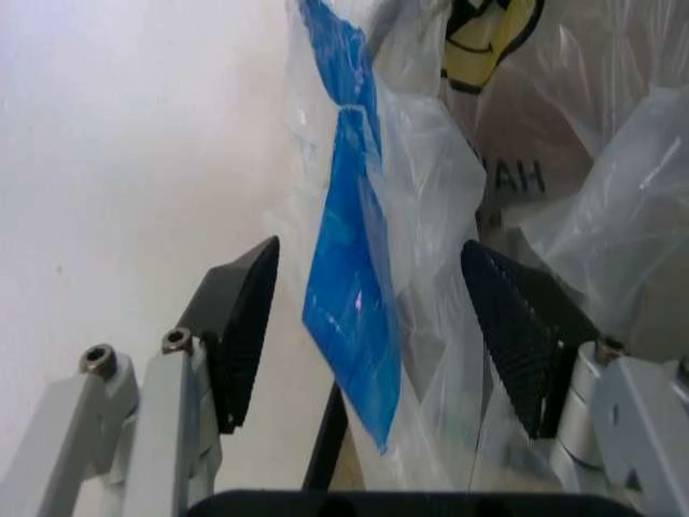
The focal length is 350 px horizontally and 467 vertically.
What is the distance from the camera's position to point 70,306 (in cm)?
33.0

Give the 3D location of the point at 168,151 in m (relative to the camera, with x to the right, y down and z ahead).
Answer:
(-0.194, -0.092, 0.387)

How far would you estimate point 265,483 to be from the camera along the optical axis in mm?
484

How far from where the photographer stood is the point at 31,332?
0.312 m

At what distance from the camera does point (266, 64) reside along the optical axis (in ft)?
1.542

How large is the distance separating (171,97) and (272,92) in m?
0.136

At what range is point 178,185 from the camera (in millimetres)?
395

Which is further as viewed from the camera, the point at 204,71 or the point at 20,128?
the point at 204,71

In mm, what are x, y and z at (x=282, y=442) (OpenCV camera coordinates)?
(-86, 195, 502)

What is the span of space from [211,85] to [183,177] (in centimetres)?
9.2

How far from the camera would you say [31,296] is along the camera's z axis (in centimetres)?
31.1

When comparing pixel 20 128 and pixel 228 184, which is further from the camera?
pixel 228 184

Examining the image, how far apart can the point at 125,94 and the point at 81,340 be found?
0.191m

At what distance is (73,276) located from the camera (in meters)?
0.331

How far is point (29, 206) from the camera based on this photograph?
1.012 feet

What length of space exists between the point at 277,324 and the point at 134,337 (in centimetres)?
17.8

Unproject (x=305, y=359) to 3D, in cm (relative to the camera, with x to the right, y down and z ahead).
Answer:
(-5.5, 11.1, 52.6)

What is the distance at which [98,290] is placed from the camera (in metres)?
0.345

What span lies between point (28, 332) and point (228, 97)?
275 millimetres

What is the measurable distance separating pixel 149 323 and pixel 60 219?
11.1cm

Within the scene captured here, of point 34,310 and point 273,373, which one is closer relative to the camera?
point 34,310
